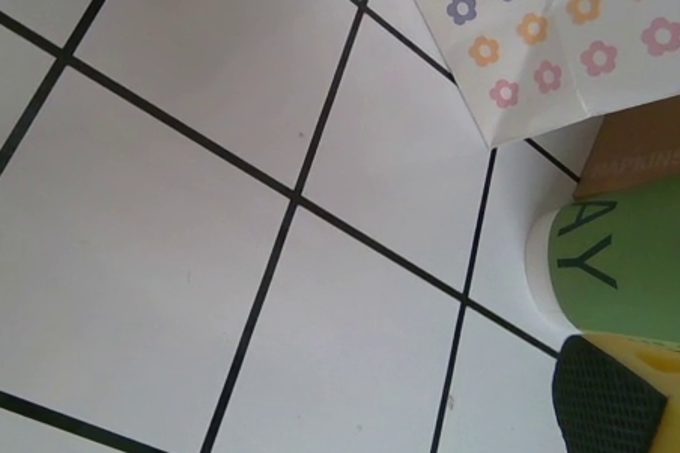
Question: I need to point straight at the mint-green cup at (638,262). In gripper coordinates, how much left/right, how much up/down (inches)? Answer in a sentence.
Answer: The in-plane displacement from the gripper axis to the mint-green cup at (638,262) amounts to 6.1 inches to the right and 3.2 inches down.

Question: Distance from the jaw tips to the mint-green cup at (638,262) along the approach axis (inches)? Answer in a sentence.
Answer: Moving straight along its axis, the tool tip reaches the level of the mint-green cup at (638,262) after 5.1 inches.

